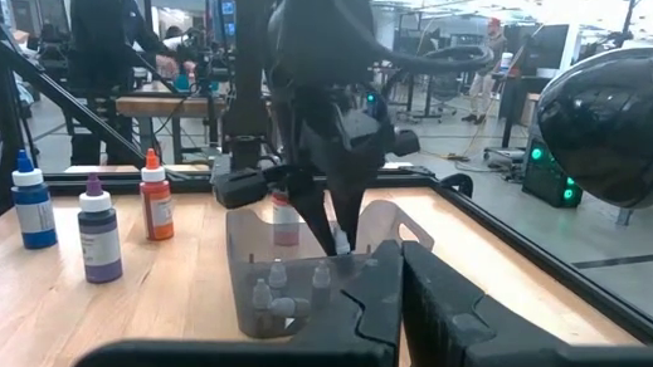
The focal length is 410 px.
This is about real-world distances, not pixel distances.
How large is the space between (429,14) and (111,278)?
175.94 inches

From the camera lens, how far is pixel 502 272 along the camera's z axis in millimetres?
509

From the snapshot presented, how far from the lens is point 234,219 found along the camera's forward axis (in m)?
0.462

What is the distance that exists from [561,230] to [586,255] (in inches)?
13.66

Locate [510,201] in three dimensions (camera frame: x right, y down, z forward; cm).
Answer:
(144.7, 14.3, 308.7)

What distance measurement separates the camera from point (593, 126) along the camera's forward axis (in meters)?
0.287

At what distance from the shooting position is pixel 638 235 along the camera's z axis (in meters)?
2.540

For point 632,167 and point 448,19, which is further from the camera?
point 448,19

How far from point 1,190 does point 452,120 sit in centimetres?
450.9

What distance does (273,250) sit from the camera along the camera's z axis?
1.567ft

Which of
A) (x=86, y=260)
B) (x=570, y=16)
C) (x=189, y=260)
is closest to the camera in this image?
(x=86, y=260)

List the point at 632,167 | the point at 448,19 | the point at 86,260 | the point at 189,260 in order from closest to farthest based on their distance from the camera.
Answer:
1. the point at 632,167
2. the point at 86,260
3. the point at 189,260
4. the point at 448,19

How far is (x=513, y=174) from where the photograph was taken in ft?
12.061

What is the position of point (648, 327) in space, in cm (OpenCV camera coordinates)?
(32.0, 14.3, 37.1)

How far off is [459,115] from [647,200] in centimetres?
460.6

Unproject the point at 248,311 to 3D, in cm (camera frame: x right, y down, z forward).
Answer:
(-7.2, 12.0, 38.4)

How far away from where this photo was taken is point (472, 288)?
0.077 metres

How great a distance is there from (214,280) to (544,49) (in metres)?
4.170

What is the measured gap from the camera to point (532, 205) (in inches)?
119.66

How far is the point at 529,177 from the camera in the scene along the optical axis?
3292 mm

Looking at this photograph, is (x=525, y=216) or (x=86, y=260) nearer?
(x=86, y=260)

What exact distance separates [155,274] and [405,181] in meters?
0.519
